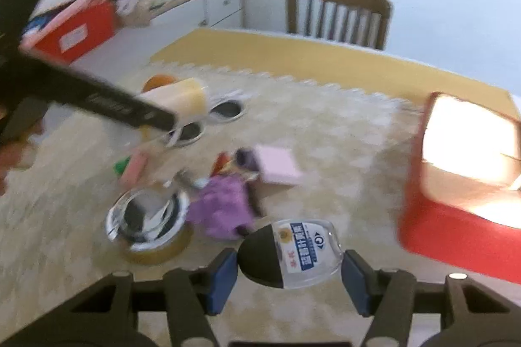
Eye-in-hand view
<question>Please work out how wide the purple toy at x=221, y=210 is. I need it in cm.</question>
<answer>4.8 centimetres</answer>
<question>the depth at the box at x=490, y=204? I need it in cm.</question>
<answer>30.2 centimetres</answer>
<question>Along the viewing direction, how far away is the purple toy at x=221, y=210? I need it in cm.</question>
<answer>23.4 centimetres</answer>
